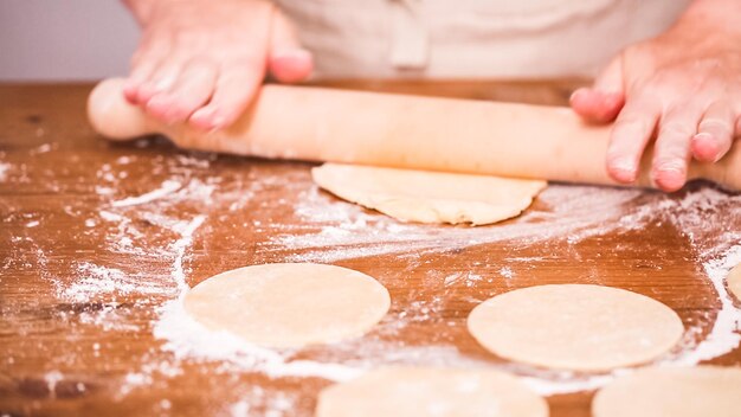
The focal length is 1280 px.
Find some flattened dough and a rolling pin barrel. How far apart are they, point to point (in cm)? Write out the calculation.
Flattened dough: at (430, 192), depth ≈ 71.8 cm
Rolling pin barrel: at (400, 132), depth ≈ 73.5 cm
Gap in the image plane ≈ 3.9 cm
Depth gap = 73.5 - 71.8 = 1.7 cm
Straight-line distance = sqrt(gap in the image plane^2 + depth gap^2) = sqrt(3.9^2 + 1.7^2) = 4.3 cm
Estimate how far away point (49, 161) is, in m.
0.777
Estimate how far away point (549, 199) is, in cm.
71.3
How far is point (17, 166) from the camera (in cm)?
76.9
